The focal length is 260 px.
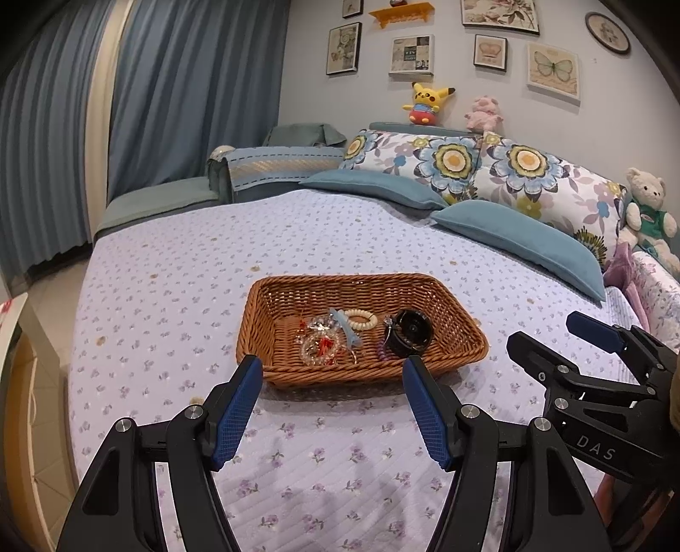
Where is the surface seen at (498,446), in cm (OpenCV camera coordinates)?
(5.1, 4.9, 5.9)

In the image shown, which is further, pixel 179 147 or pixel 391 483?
pixel 179 147

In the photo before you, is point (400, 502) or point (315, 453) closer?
point (400, 502)

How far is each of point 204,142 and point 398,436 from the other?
7.928ft

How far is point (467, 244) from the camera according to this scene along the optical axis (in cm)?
71.6

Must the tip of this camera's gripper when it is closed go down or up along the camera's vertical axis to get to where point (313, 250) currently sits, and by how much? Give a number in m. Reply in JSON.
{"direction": "up", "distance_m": 0.128}

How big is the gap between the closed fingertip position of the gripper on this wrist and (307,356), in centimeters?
17.3

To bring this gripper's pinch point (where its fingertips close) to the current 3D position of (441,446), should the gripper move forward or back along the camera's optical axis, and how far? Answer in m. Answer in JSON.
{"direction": "back", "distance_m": 0.060}

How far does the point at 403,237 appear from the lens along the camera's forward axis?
743 millimetres

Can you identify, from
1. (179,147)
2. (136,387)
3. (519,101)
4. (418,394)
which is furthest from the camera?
(179,147)

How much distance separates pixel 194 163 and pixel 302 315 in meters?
2.147

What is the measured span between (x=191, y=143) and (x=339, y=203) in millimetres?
1683

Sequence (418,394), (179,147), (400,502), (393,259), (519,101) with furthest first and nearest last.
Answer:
(179,147)
(519,101)
(393,259)
(400,502)
(418,394)

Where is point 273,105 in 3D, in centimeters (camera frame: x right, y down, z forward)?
(-57.7, -175.8, 199.6)

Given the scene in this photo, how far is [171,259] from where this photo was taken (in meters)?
0.528

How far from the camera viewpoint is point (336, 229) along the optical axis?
0.763 m

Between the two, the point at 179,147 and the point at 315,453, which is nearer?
the point at 315,453

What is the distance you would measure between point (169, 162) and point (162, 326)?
2.044 m

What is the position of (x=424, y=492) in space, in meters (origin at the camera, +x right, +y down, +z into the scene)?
(0.082, 0.185, 0.176)

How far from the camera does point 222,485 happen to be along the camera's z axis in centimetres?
16.8

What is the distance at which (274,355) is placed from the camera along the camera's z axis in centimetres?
31.8

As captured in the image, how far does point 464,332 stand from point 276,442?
10.31 inches

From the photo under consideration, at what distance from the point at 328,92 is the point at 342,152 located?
0.701m

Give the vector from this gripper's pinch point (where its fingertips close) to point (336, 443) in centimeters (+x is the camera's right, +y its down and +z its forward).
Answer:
(0.2, 11.6, 9.6)

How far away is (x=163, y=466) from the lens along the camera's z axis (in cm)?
16.6

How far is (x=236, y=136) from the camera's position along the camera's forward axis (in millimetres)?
1941

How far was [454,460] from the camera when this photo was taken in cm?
6.2
